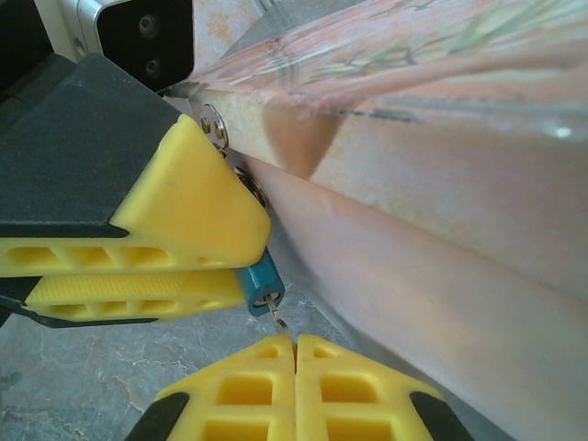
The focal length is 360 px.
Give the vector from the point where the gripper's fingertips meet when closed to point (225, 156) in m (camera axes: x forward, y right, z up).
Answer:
(0.023, -0.024, 0.055)

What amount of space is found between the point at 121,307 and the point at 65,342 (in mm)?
306

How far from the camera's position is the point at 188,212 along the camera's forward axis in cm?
8.5

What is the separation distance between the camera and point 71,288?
93 mm

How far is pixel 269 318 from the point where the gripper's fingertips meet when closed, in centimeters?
14.1

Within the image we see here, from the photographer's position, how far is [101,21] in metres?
0.12

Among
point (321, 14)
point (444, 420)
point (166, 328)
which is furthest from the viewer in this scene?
point (321, 14)

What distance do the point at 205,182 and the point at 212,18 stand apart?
29.10 inches

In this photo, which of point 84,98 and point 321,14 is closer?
point 84,98

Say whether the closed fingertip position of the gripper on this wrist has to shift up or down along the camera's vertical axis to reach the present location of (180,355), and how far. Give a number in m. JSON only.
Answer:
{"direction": "down", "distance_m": 0.062}

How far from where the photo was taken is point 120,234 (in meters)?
0.07

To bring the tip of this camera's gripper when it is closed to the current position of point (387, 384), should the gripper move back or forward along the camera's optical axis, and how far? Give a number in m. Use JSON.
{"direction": "back", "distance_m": 0.026}

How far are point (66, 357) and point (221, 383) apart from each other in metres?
0.34

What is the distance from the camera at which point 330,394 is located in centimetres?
7.2

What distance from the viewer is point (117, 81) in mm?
96

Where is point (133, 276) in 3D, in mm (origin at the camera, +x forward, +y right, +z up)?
(96, -44, -16)

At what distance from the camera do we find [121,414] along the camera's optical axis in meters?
0.25

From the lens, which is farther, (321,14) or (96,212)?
(321,14)

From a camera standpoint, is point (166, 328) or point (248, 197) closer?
point (248, 197)

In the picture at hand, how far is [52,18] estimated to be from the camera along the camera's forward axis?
0.13 meters

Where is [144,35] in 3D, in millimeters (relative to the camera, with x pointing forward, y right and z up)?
(139, -60, 71)

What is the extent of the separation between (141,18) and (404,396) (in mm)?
150

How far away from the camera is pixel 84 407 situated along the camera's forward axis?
272 mm

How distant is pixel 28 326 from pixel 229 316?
30.9 centimetres

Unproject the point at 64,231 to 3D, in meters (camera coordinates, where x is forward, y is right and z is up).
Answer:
(0.072, -0.047, -0.003)

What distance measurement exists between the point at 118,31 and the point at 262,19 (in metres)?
0.64

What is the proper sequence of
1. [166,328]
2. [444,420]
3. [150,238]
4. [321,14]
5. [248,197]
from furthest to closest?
[321,14]
[166,328]
[248,197]
[150,238]
[444,420]
